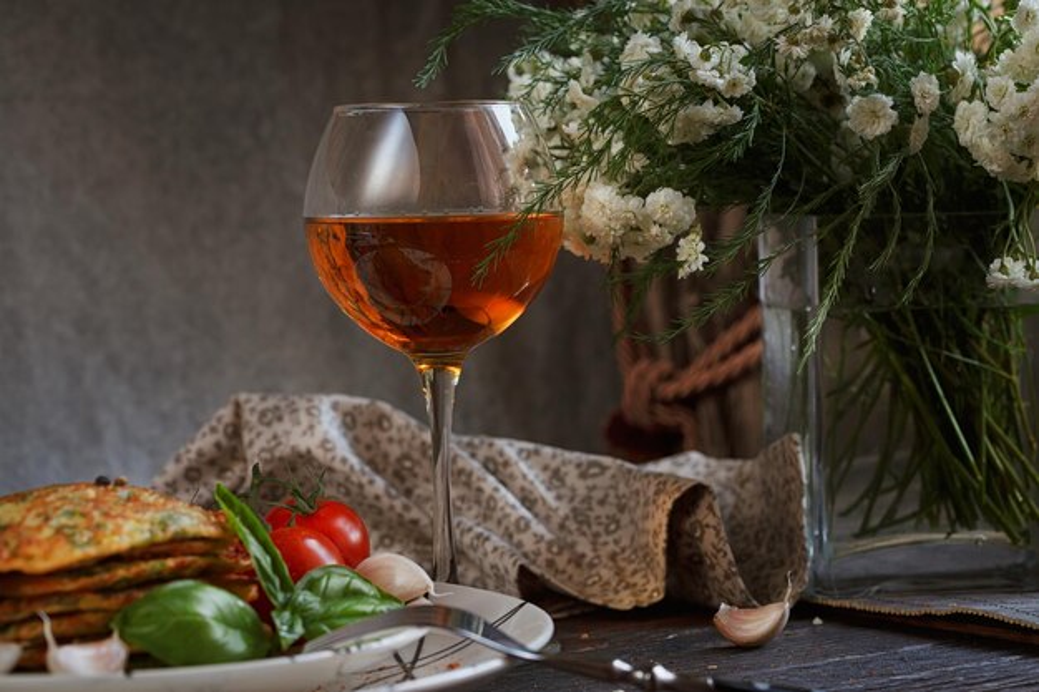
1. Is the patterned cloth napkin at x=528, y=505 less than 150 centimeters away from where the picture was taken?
yep
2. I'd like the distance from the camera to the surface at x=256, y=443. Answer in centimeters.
approx. 123.2 centimeters
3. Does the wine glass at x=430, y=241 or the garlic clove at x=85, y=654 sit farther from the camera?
the wine glass
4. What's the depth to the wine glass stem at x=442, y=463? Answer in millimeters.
approx. 1018 millimeters
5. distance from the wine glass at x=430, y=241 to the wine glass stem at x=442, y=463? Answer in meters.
approx. 0.092 meters
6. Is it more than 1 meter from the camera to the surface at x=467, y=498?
yep
